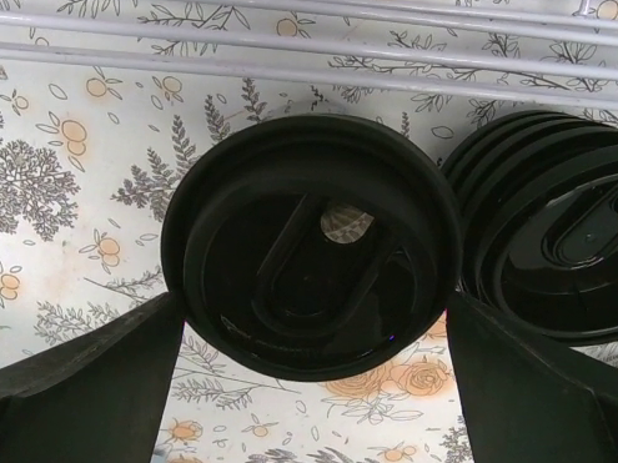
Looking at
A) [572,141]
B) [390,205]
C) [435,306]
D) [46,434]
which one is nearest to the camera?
[46,434]

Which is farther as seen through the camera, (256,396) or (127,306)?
(256,396)

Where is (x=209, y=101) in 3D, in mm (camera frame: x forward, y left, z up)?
(221, 45, 58)

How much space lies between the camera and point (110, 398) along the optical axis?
9.8cm

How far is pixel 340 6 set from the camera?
0.204 meters

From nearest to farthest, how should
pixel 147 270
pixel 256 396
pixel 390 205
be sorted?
1. pixel 390 205
2. pixel 147 270
3. pixel 256 396

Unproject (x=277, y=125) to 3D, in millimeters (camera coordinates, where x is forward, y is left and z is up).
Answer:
(125, 8, 27)

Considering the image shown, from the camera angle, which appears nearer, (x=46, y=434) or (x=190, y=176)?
(x=46, y=434)

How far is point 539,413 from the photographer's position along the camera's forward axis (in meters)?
0.085

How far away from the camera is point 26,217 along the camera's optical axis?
24.6 centimetres

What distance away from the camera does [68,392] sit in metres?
0.082

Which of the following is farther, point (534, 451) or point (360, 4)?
point (360, 4)

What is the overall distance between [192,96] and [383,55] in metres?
0.086

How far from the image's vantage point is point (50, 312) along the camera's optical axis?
0.271 meters

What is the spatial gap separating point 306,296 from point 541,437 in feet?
0.238

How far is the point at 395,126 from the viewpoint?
0.738 feet

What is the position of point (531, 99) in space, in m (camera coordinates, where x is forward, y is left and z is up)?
(0.219, -0.100, 0.059)

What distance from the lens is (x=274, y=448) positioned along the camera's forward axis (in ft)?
1.036

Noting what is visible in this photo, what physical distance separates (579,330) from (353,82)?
139mm

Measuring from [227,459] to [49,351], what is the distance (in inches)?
10.08

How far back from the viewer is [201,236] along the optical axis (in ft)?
0.418

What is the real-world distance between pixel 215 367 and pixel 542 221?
0.647ft

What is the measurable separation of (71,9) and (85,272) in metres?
0.128
